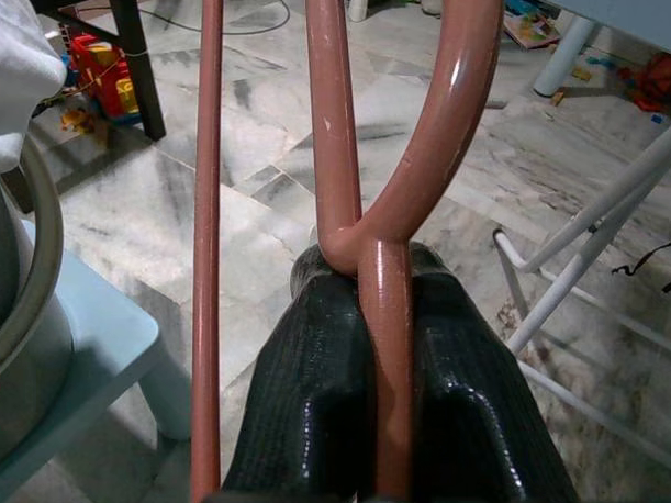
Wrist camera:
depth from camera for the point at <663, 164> The point at <663, 164> has a depth from the camera of 18 inches.
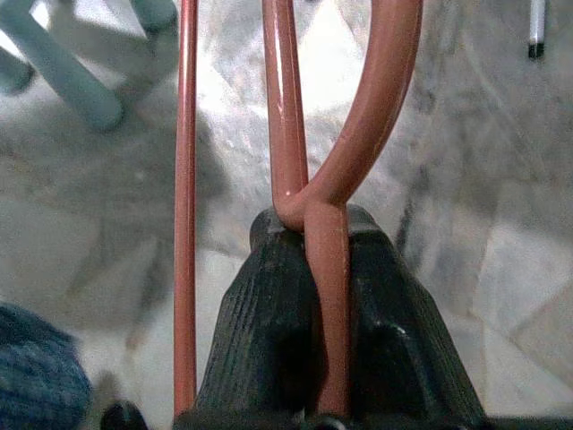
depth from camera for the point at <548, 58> The point at <548, 58> has a depth from the camera of 30 inches.
